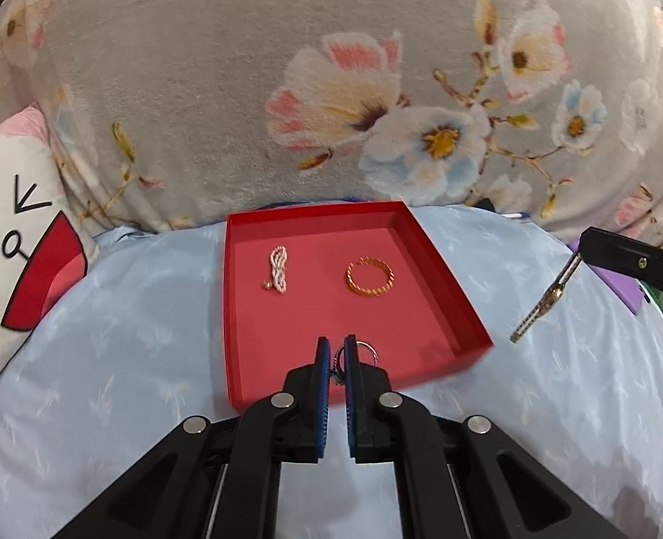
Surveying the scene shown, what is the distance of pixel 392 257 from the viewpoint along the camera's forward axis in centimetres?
37.6

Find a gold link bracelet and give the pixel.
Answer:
(541, 305)

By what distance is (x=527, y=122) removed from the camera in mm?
356

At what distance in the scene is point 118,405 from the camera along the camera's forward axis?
0.20 meters

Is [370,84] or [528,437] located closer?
[528,437]

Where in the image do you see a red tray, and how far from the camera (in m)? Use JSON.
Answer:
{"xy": [453, 303], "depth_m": 0.295}

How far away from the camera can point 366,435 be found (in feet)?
0.22

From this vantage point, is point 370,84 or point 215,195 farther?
point 215,195

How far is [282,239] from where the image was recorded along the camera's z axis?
383mm

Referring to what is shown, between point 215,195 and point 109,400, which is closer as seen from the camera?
point 109,400

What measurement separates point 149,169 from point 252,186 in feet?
0.55

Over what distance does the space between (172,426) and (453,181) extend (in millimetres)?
535

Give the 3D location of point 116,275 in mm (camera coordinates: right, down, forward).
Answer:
(-294, 8, 311)

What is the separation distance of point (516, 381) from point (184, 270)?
42.5 cm

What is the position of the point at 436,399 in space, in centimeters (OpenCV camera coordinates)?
(10.1, 12.5, 24.3)

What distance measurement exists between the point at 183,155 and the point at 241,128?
9.4 cm

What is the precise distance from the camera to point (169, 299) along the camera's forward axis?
0.30 m

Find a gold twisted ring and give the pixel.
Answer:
[370,277]

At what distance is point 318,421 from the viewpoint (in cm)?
7.3

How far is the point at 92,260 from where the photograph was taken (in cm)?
32.1

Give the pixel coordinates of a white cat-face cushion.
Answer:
(6, 256)

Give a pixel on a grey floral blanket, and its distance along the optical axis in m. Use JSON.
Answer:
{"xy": [336, 84], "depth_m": 0.310}
